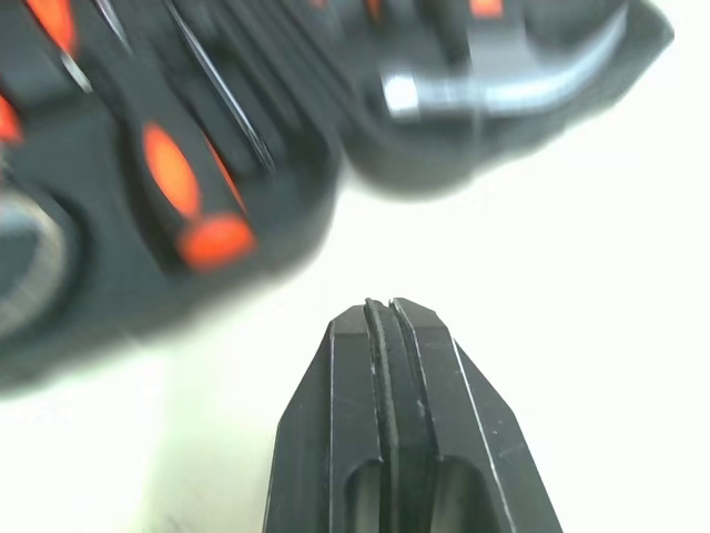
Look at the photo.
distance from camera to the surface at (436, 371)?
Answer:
0.066 m.
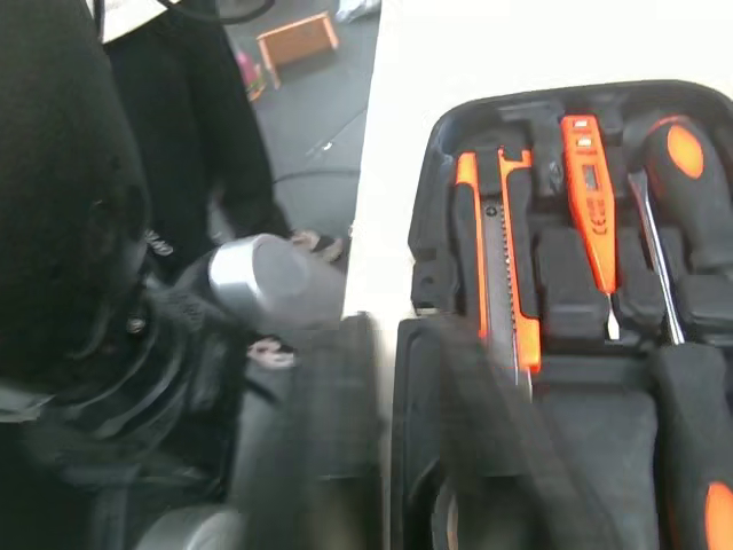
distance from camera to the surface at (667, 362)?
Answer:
0.144 m.
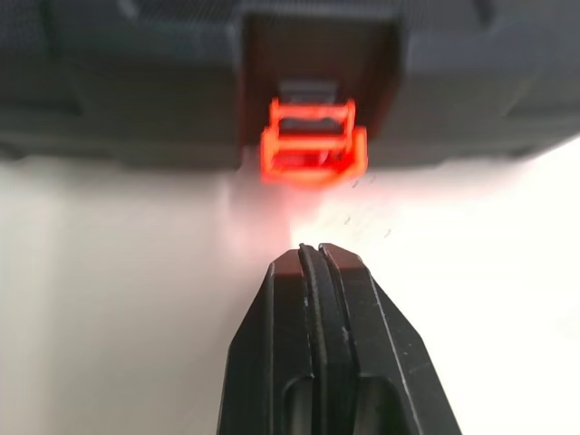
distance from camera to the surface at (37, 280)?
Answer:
0.099 m.
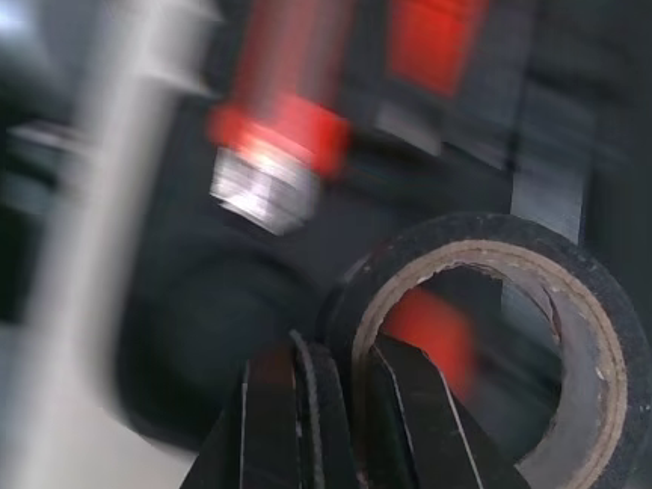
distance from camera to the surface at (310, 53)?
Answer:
0.188 m.
